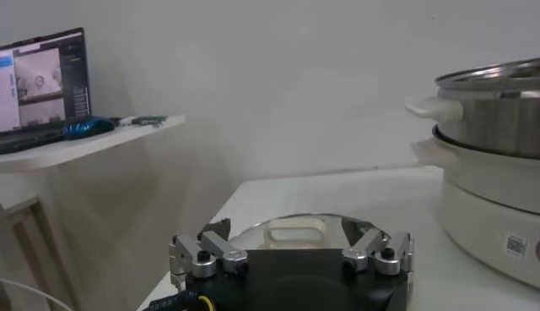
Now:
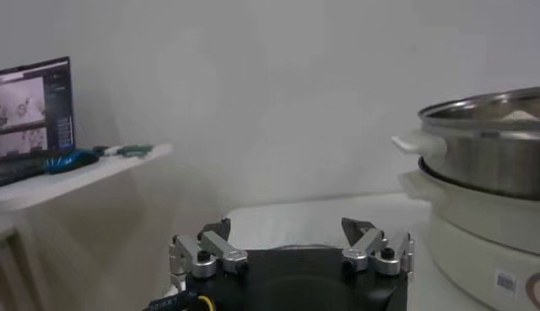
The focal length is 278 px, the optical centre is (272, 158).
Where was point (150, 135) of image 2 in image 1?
[163, 108]
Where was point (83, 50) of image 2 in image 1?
[96, 21]
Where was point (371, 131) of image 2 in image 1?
[385, 105]
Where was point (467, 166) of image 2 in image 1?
[484, 130]
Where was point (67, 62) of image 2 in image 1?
[81, 33]
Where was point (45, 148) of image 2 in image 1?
[63, 118]
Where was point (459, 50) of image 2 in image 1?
[482, 19]
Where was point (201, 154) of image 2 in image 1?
[213, 127]
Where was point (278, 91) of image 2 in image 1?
[291, 63]
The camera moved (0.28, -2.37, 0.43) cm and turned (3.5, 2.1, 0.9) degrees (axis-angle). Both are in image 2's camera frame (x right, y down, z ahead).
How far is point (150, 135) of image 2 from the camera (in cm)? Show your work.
In image 1: (163, 108)
Lens distortion: small
Without the rotation = (163, 108) rotated by (-3.5, -2.1, -0.9) degrees = (151, 127)
Shift in y = 127 - 135 = -8 px, too small to triangulate
Estimated depth ≈ 76.4 cm
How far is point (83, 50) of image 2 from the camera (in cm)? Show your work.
In image 1: (96, 21)
Lens distortion: small
Without the rotation = (96, 21) rotated by (-3.5, -2.1, -0.9) degrees = (85, 41)
Shift in y = 41 - 50 = -9 px, too small to triangulate
Estimated depth ≈ 74.3 cm
